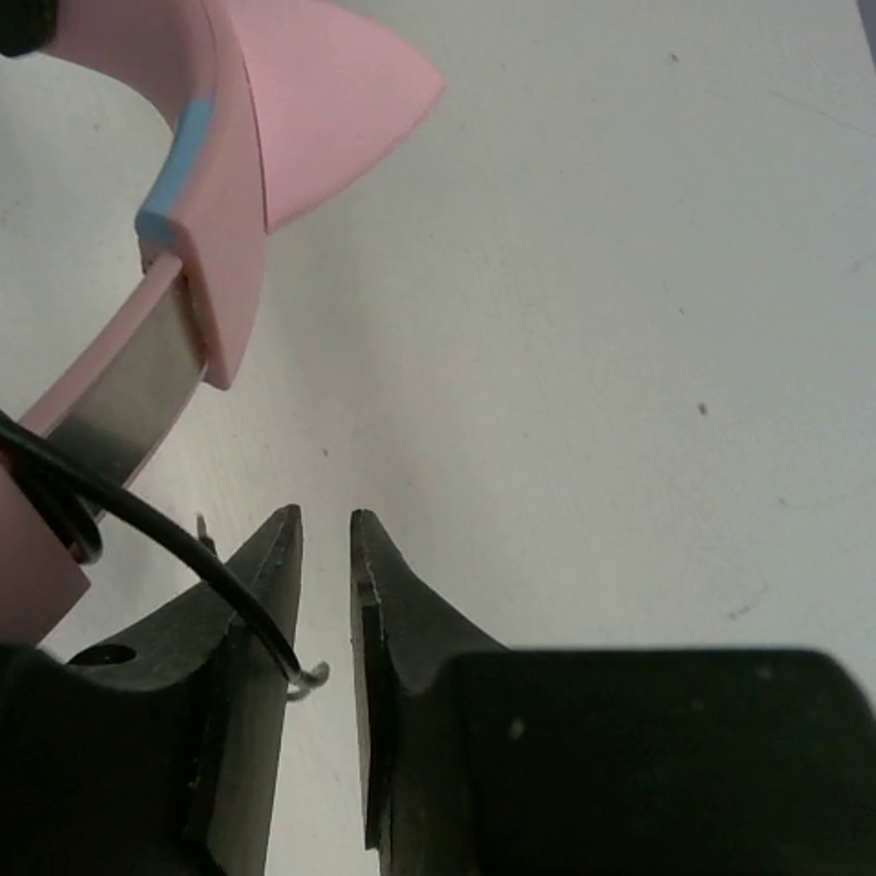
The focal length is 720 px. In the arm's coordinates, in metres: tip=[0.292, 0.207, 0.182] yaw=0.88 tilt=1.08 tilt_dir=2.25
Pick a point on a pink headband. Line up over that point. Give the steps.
Pink headband: at (283, 95)
Going straight down, the gripper lands at: (205, 544)
Error right in the picture ~ -0.023 m, ignoring height (the point only appears right of the landing spot because of the viewpoint)
Error up in the picture ~ 0.060 m
Picture right, in the arm's axes = (cos(yaw), sin(yaw)) = (cos(0.88), sin(0.88)) = (0.637, 0.771)
Picture up, in the arm's axes = (-sin(yaw), cos(yaw)) = (-0.771, 0.637)
Move = error right * picture right + error up * picture up = -0.023 * (0.637, 0.771) + 0.060 * (-0.771, 0.637) = (-0.061, 0.020) m
New position = tip + move = (0.292, 0.207) + (-0.061, 0.020) = (0.231, 0.227) m
Length of the move = sqrt((-0.061)**2 + 0.020**2) = 0.064 m
Lined up already (within 0.02 m)? 0.064 >= 0.02, so no
